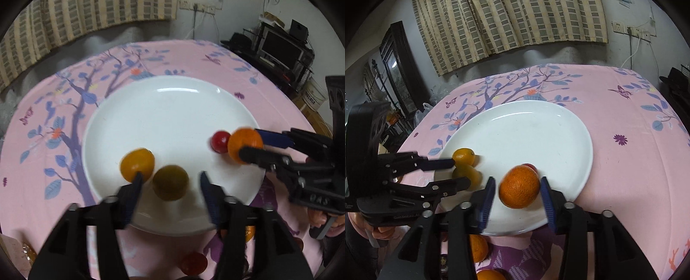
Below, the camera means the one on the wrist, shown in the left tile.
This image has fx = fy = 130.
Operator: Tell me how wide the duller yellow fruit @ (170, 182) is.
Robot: 1.5 inches
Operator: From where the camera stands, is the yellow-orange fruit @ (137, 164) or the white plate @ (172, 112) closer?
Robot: The yellow-orange fruit
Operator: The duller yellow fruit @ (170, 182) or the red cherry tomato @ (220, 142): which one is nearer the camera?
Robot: The duller yellow fruit
